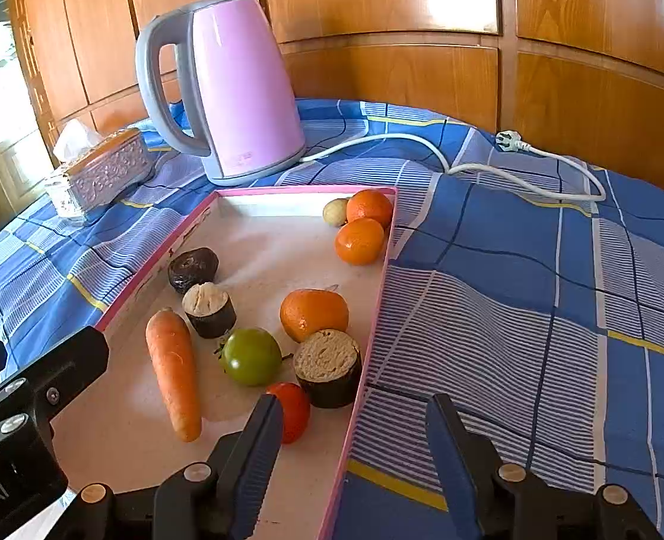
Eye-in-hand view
The distance from the small pale fruit at (x=335, y=211) to the silver tissue box at (x=101, y=169) is 0.423 m.
The distance from the pink kettle at (x=234, y=98) to the pink-rimmed tray at (x=322, y=464) is 0.389 m.
The distance from the carrot at (x=175, y=371) to the red tomato at (x=294, y=410) is 0.075 m.
The distance from the surface at (x=323, y=384) to the green tomato at (x=250, y=356) is 0.045 m.
